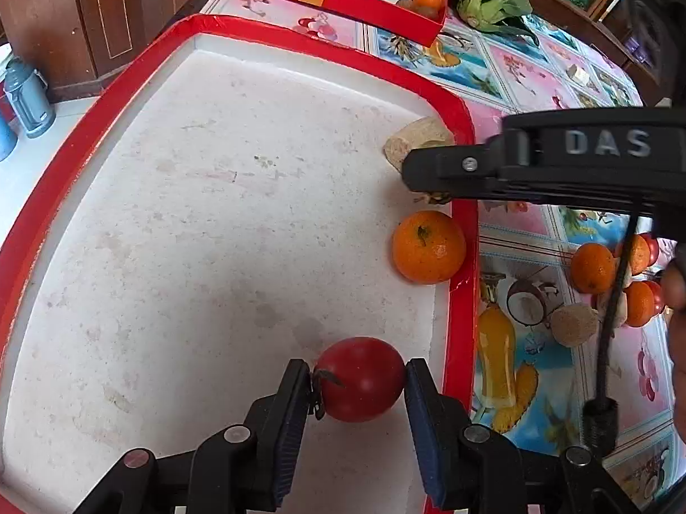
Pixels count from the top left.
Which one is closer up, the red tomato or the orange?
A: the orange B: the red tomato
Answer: B: the red tomato
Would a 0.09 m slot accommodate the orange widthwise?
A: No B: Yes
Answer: B: Yes
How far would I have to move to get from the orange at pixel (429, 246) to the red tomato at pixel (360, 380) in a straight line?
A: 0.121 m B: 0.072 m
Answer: B: 0.072 m
